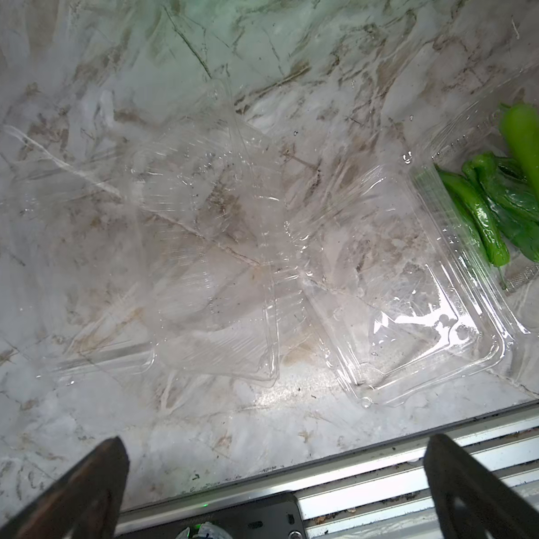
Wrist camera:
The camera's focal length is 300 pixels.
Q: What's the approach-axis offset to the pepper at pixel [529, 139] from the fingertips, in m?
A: Approximately 0.175 m.
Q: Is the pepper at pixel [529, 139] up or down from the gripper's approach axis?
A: You'd move up.
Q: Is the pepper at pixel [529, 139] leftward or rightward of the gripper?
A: It's right for the pepper at pixel [529, 139].
